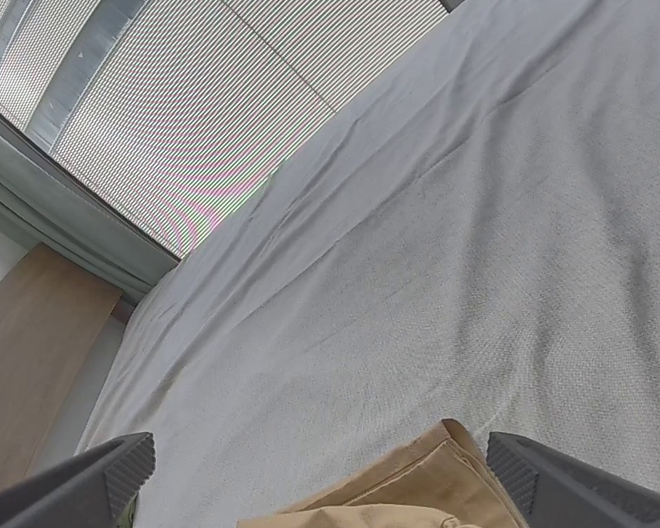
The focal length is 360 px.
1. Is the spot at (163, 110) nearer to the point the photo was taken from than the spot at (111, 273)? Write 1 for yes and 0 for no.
1
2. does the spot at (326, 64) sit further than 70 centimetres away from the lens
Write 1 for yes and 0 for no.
1
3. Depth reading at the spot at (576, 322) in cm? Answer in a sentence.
The spot at (576, 322) appears at a camera distance of 20.0 centimetres.
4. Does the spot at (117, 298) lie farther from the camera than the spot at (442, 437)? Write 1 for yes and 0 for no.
1
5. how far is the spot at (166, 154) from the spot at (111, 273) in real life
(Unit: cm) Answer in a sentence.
The distance separating the spot at (111, 273) and the spot at (166, 154) is roughly 50.8 centimetres.
